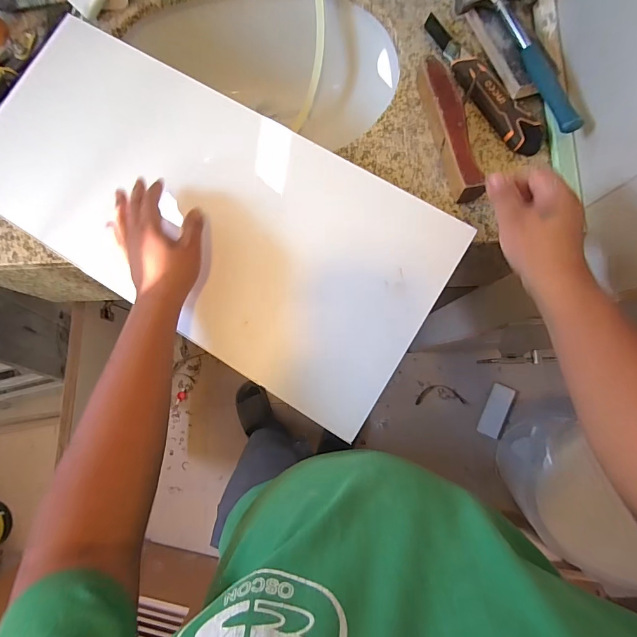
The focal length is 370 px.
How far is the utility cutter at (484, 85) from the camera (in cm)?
50.9
